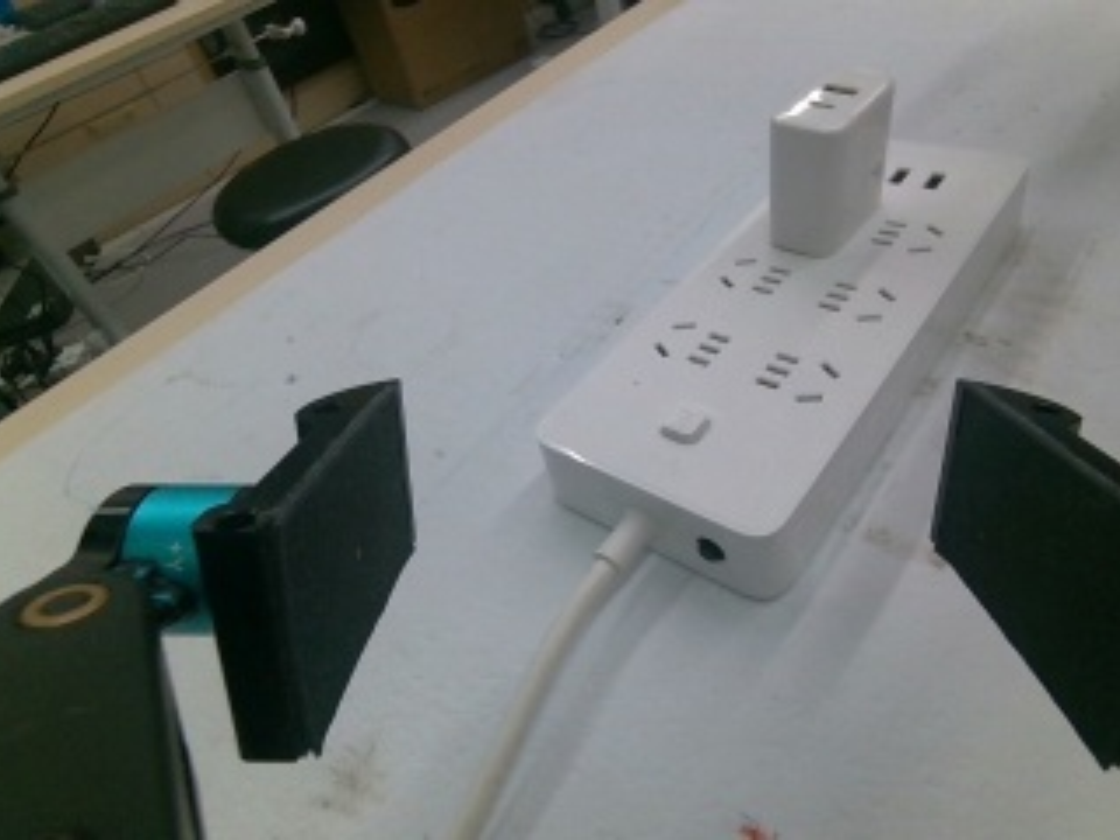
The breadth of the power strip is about 88 millimeters.
